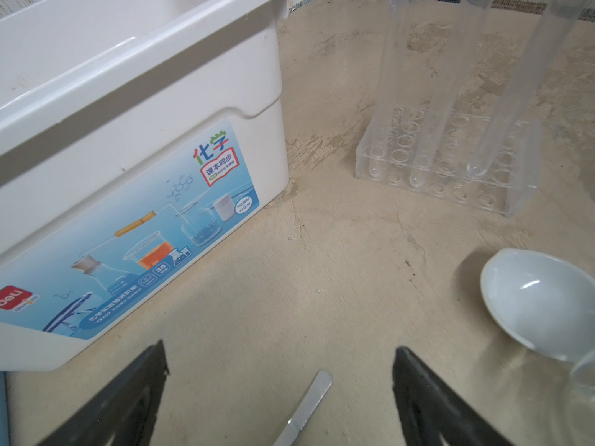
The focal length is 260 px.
1. I want to know how far the spot at (259, 213) is from the camera. I need it in mm. Format: JSON
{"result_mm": 268}
2. distance the spot at (127, 49) and the spot at (234, 7)
I need it in mm. Format: JSON
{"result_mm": 53}
3. Is the spot at (308, 260) nearer than 300 millimeters to the camera or not? Format: JSON
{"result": true}
